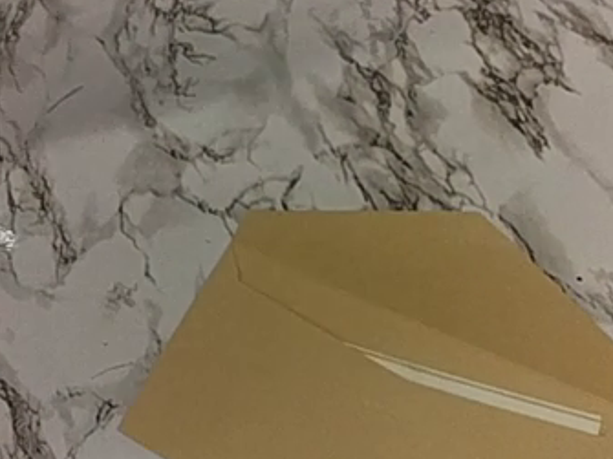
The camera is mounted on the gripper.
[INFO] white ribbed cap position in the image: not found
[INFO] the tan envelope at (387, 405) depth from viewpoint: 0.275 m
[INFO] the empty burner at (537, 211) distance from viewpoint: no empty burner in view
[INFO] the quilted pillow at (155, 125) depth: not visible
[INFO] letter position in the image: (487, 392)
